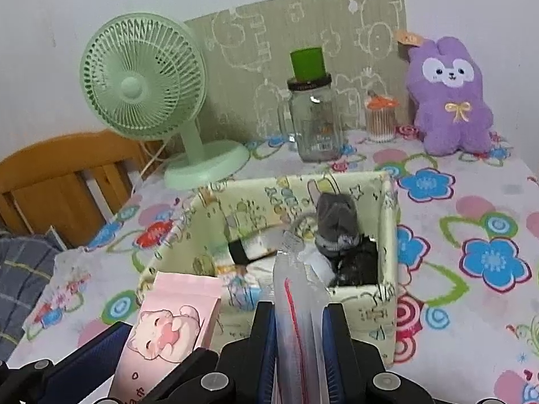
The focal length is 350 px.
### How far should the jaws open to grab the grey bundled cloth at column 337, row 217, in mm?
I'd say 35 millimeters.

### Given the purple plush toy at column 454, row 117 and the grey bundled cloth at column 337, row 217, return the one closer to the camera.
The grey bundled cloth is nearer.

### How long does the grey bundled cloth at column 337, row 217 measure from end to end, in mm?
Roughly 55 millimeters at its longest.

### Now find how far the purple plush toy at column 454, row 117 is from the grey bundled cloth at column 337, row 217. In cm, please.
Somewhere around 34.0 centimeters.

